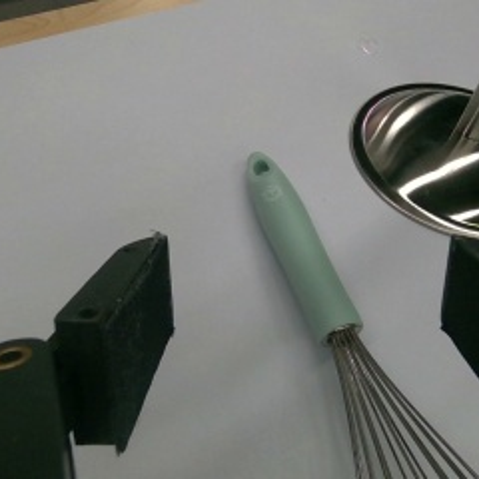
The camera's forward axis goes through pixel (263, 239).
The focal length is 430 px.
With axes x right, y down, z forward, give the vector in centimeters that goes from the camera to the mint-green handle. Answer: (2.8, 2.8, 19.2)
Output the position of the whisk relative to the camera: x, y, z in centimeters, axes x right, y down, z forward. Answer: (5.7, 8.9, 18.2)
